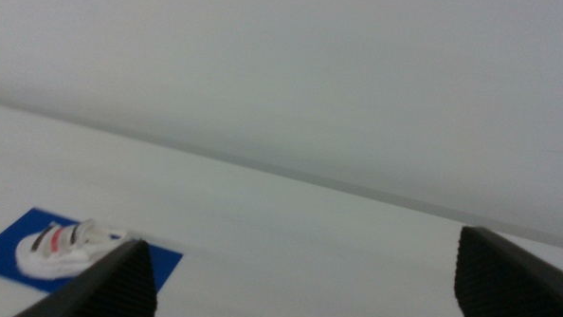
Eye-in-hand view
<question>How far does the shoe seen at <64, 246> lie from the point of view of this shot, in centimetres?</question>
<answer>Around 43.6 centimetres.</answer>
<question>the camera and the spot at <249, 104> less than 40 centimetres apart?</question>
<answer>No.</answer>
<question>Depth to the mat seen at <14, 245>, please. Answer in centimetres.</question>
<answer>Close to 46.3 centimetres.</answer>
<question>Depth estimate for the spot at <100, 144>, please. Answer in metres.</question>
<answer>0.657 metres or so.</answer>
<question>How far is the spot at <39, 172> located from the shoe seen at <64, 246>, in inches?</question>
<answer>Somewhere around 7.4 inches.</answer>
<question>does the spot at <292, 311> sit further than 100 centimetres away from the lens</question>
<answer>No.</answer>
